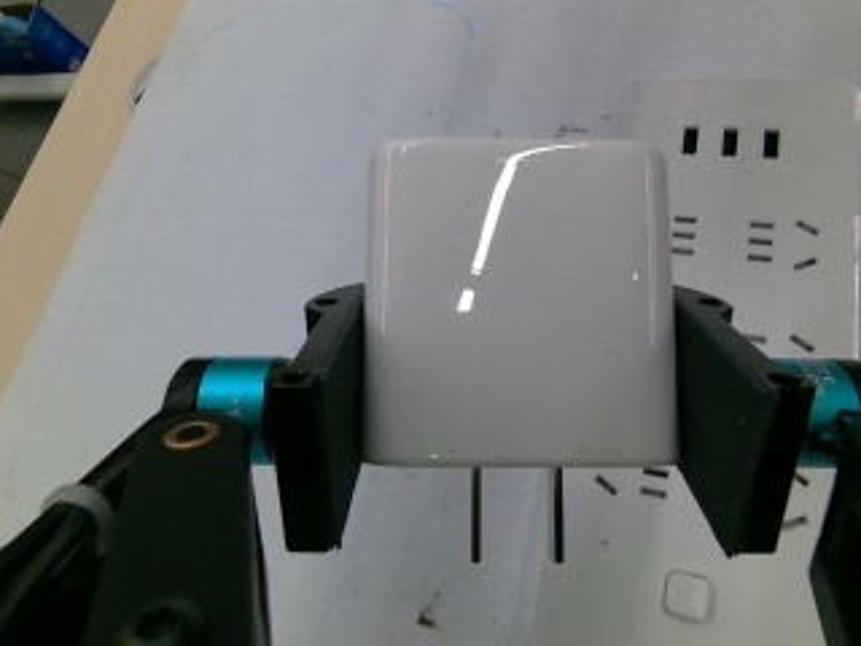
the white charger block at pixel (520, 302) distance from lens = 7.9 cm
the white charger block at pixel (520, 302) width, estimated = 4.2 cm
